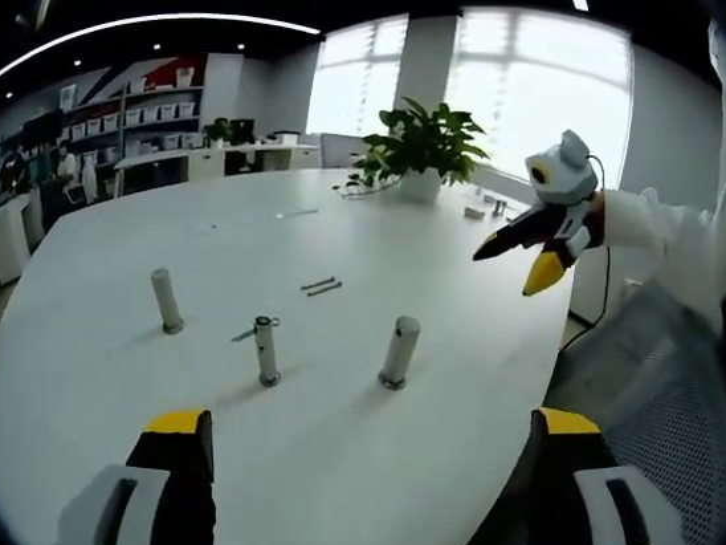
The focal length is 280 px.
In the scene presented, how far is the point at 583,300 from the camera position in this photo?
1.838 metres

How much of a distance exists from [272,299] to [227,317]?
0.061m

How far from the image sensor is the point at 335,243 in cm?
49.2

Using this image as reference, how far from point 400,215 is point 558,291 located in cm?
43.4

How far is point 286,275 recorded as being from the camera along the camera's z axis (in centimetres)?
37.1

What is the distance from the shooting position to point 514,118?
1.973 meters

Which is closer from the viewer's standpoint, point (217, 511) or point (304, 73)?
point (217, 511)

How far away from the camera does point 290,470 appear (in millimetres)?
148

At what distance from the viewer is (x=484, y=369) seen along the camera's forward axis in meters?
0.260

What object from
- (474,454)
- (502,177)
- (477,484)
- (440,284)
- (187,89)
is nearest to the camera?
(477,484)

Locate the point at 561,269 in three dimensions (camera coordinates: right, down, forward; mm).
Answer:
(182, -6, 213)

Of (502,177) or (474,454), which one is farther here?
(502,177)

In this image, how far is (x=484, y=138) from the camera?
2.239 meters

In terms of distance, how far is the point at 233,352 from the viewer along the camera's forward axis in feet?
0.771

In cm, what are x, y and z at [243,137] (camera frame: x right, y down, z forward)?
(-158.9, -182.5, 319.8)

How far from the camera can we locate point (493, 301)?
1.282 ft

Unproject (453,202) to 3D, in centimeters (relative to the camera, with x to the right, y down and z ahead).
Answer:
(36.0, -28.4, 106.0)

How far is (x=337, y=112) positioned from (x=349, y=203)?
11.413 feet

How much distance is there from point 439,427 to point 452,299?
215mm

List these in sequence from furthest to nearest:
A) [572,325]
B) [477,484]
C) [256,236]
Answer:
[572,325], [256,236], [477,484]

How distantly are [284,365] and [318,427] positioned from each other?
70mm

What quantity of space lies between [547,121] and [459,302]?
2.425 m

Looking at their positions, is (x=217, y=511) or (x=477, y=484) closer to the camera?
(x=217, y=511)
